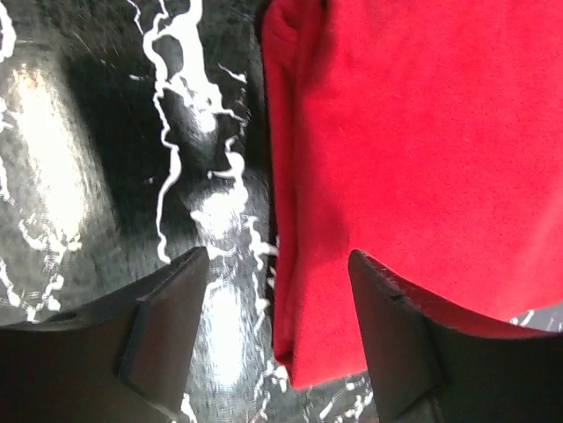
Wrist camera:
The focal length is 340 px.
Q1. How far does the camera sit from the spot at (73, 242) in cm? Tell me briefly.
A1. Estimated at 13.7cm.

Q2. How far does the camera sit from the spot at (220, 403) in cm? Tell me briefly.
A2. Estimated at 22.5cm.

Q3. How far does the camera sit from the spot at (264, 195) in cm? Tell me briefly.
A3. Estimated at 15.9cm.

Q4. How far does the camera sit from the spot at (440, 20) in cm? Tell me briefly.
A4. Estimated at 13.0cm.

